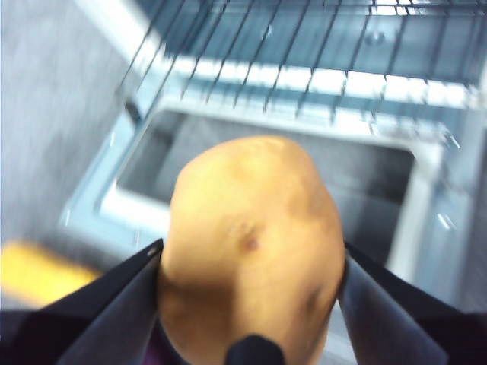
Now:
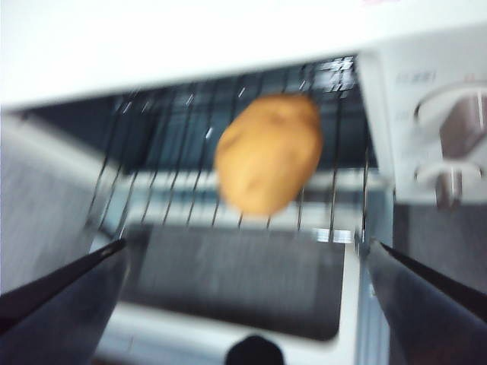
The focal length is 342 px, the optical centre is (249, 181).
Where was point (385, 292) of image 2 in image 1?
on the gripper
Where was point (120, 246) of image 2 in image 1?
on the gripper
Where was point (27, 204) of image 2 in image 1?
[52, 81]
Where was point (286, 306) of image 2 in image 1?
hidden
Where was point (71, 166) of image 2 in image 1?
[116, 15]
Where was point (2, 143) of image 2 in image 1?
out of view
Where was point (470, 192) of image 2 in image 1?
out of view
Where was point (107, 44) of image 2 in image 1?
out of view
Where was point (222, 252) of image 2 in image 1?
hidden
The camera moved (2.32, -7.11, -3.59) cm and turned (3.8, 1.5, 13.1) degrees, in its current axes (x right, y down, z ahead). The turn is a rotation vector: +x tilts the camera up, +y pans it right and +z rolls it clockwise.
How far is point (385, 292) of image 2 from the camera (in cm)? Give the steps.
In image 1: it moves with the camera, so can't triangulate
Estimated depth ~ 11.8 cm
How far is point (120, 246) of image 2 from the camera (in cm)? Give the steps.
In image 1: it moves with the camera, so can't triangulate
Estimated depth ~ 12.1 cm
